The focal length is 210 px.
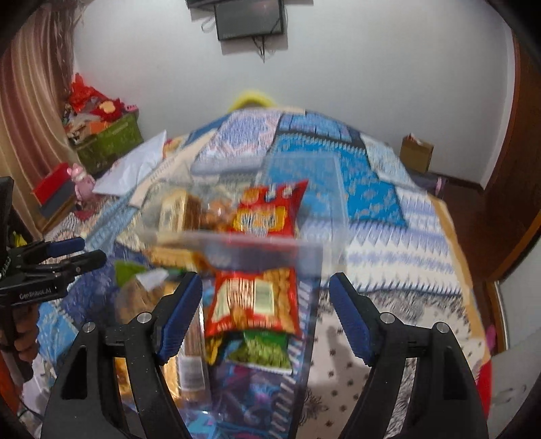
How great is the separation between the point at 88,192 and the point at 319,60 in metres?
1.471

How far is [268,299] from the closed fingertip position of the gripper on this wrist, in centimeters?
5.7

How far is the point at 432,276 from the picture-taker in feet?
0.675

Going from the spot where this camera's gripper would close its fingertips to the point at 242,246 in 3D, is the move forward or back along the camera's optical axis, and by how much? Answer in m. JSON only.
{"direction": "forward", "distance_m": 0.083}

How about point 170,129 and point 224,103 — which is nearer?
point 224,103

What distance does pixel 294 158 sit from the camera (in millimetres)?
295

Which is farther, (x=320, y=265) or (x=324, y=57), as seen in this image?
(x=324, y=57)

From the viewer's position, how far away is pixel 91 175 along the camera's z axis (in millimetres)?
1248

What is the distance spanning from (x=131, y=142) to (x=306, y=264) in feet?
5.675

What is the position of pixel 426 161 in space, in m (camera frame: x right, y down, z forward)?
(0.957, -0.370, 0.922)

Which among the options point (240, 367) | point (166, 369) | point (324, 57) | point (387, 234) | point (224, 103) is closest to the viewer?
point (166, 369)

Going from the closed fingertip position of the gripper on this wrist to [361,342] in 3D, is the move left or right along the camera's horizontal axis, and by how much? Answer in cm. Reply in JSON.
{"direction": "right", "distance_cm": 3.6}

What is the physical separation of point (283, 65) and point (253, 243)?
1.274 m

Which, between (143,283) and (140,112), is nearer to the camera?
(143,283)

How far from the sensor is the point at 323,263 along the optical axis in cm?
21.9

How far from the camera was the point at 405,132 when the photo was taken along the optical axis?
112.1 centimetres

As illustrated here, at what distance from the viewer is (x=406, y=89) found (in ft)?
2.957

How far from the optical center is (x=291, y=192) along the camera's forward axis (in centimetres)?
25.4

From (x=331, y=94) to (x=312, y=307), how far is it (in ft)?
4.304

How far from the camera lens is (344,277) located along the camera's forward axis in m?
0.102

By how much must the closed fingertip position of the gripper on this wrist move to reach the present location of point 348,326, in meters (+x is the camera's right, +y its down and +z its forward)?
(0.036, 0.008, -0.051)

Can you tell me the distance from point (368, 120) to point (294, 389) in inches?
57.67

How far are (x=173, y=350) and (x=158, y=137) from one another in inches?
40.93

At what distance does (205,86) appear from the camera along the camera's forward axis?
1.159 meters

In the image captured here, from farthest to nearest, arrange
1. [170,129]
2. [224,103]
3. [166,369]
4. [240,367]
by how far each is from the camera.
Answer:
[170,129] > [224,103] > [240,367] > [166,369]

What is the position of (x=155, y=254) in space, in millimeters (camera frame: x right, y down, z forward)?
(-141, 39, 242)

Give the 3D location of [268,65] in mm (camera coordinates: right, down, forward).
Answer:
(25, -973, 1016)
